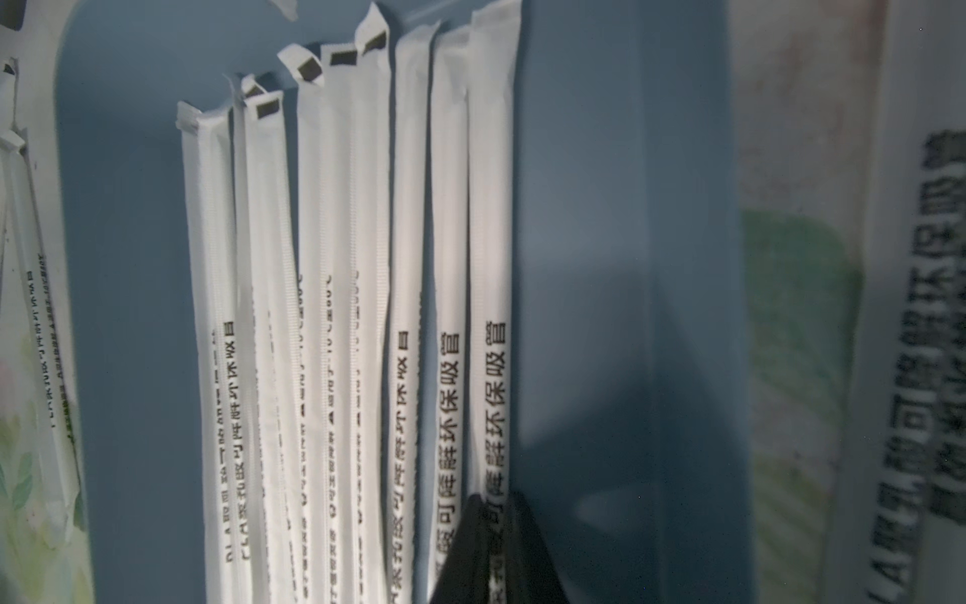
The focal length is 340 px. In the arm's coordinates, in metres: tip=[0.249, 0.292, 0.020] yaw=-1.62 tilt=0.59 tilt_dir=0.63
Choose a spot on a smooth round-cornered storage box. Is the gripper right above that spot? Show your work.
Smooth round-cornered storage box: pixel (629, 462)
Spot straight below the gripper: (486, 504)
Error right in the picture ≈ 0.037 m
Error up in the picture ≈ 0.015 m
Picture right, in the arm's axes = (cos(yaw), sin(yaw)) = (cos(-1.62), sin(-1.62)) = (-0.049, -0.999)
Picture up, in the arm's axes = (-sin(yaw), cos(yaw)) = (0.999, -0.049)
Move = error right · picture right + error up · picture up = 0.037 · (-0.049, -0.999) + 0.015 · (0.999, -0.049) = (0.013, -0.038) m
Target = tip + move = (0.249, 0.292) + (0.013, -0.038) = (0.262, 0.254) m
Length of the move = √(0.013² + (-0.038)²) = 0.040 m
Lined up (within 0.02 m)? 0.040 ≥ 0.02, so no
